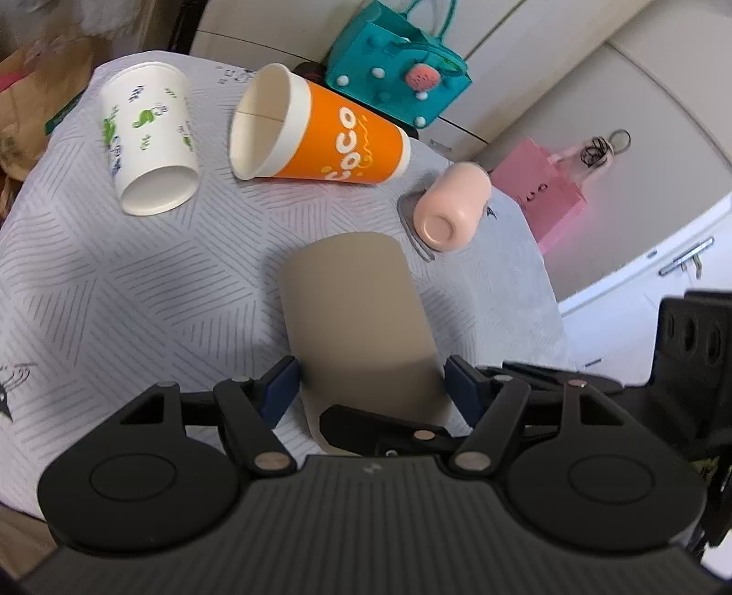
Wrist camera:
Which is nearest the camera out of the point at 394,255 and the teal bag at pixel 398,69? Tell me briefly. Should be the point at 394,255.
Please compare the orange paper cup at pixel 320,137 and the grey patterned tablecloth at pixel 115,284 and say which is nearer to the camera. Tell me briefly. It's the grey patterned tablecloth.
What is the distance between the point at 380,402 and the grey patterned tablecloth at pixel 115,284, measured point to point? Answer in centimeters. Tell me briefly. Close to 15.9 centimeters.
